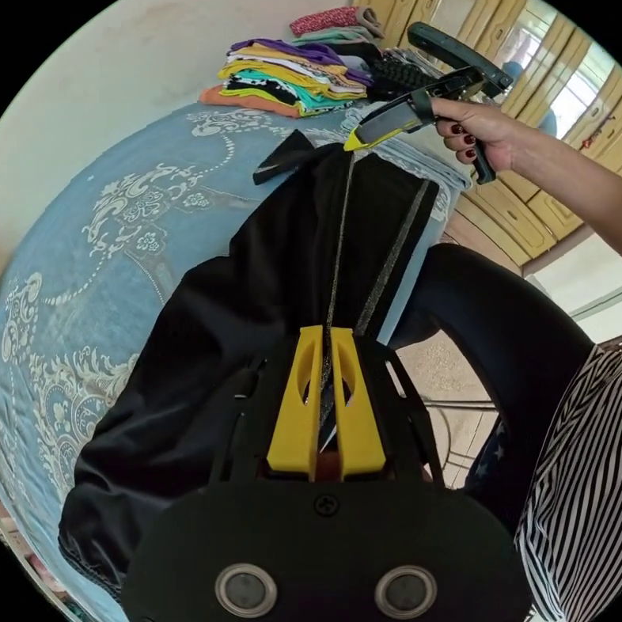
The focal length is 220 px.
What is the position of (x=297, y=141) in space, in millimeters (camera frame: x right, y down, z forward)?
(-37, -397, 442)

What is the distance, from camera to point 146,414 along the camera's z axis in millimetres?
217

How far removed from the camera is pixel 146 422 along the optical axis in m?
0.21

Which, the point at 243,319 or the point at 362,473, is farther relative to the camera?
the point at 243,319

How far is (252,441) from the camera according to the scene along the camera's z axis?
6.4cm

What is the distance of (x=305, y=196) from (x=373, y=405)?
1.177 feet

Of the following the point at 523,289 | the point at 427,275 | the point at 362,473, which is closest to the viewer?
the point at 362,473

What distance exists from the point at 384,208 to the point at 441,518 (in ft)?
1.42

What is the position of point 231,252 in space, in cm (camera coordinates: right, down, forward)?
(-11.4, -8.4, 30.6)

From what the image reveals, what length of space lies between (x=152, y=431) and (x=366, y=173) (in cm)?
58.4

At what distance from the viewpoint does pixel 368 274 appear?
31.4 cm

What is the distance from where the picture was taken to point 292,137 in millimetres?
449

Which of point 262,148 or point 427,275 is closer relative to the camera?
point 427,275

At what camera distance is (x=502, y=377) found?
0.833 ft

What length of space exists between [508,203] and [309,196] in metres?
1.59

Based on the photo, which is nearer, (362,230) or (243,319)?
(243,319)

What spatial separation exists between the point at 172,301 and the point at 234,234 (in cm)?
13.9

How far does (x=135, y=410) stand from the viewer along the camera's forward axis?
8.50 inches

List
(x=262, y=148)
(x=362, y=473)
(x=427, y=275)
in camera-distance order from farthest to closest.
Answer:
(x=262, y=148) > (x=427, y=275) > (x=362, y=473)

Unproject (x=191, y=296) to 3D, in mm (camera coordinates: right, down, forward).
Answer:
(-156, -22, 269)

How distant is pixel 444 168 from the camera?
45.4 centimetres

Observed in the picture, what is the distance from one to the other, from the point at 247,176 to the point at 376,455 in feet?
1.59

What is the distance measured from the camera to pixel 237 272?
0.962ft
